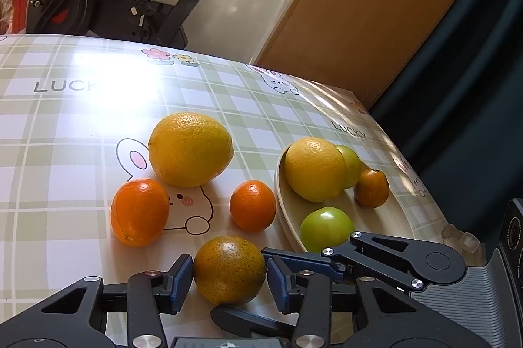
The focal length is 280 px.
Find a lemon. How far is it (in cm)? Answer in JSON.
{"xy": [189, 146], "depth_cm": 17.6}
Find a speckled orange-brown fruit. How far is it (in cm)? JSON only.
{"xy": [229, 265], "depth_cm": 13.7}
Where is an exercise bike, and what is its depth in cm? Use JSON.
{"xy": [68, 3], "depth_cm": 70.9}
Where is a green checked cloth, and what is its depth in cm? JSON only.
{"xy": [35, 115], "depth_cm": 18.9}
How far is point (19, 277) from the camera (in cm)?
12.0
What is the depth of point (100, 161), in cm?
19.3
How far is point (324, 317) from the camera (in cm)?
7.0
